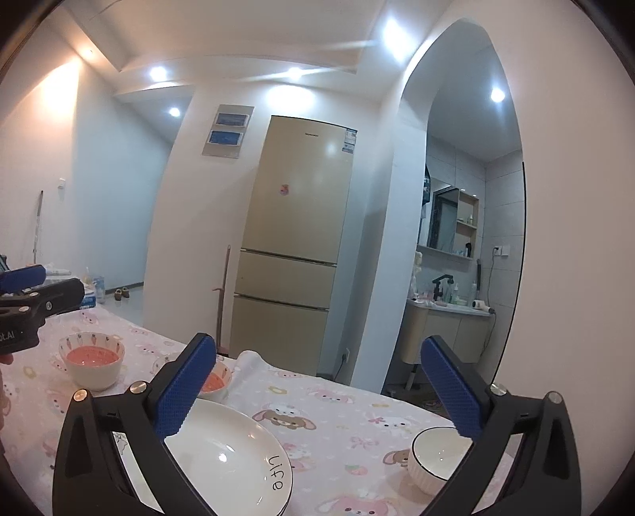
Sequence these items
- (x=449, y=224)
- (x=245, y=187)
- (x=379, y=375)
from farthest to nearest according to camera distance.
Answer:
1. (x=449, y=224)
2. (x=245, y=187)
3. (x=379, y=375)

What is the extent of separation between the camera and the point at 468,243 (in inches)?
74.65

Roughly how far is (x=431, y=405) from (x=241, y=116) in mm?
2800

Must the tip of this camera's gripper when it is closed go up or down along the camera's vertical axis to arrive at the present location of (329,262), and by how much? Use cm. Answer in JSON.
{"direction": "up", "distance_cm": 5.4}

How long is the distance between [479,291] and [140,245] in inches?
170.25

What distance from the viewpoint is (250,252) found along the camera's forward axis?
1242 millimetres

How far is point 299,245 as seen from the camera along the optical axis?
4.150ft

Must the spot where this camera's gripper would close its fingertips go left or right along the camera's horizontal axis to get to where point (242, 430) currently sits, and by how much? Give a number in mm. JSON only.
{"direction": "left", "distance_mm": 90}

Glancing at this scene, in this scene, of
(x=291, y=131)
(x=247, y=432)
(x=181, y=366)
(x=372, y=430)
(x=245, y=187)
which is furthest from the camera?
(x=245, y=187)

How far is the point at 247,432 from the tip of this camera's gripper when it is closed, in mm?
212

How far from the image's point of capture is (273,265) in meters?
1.25

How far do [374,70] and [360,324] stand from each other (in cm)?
184.9

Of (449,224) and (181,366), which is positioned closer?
(181,366)

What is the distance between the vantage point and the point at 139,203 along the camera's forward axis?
273.7 centimetres

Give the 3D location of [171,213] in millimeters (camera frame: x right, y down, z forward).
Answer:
(-1134, -405, 1640)

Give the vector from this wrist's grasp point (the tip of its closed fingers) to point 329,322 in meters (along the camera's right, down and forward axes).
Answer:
(0.100, 0.393, 1.676)

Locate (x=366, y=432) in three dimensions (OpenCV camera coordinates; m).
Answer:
(0.078, 0.261, 0.312)

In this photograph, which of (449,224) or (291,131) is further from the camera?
(449,224)

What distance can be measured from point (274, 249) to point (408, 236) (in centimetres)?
79.4

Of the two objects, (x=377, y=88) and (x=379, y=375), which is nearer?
(x=379, y=375)

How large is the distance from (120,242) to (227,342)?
7.850ft

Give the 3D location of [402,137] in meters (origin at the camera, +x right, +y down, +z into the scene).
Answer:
(0.567, -0.842, 1.373)

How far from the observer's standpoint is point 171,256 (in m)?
1.65

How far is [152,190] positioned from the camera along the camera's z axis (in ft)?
9.85

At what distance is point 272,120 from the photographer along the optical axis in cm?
121.6

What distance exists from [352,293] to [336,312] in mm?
184

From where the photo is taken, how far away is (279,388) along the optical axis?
41.2 centimetres
